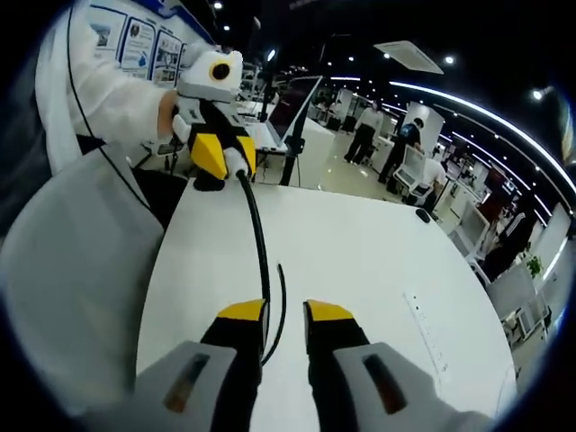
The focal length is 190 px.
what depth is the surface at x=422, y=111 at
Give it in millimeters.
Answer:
4004 millimeters
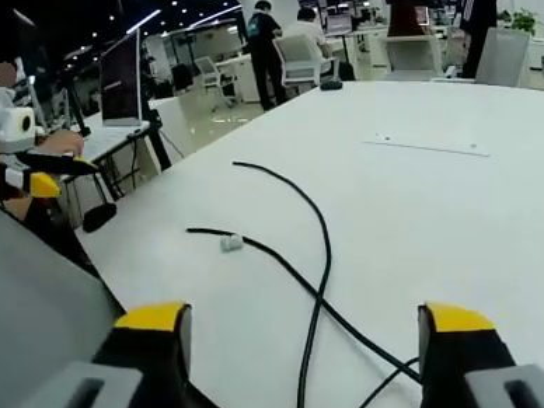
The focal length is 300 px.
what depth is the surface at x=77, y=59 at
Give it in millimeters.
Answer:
4409 millimeters
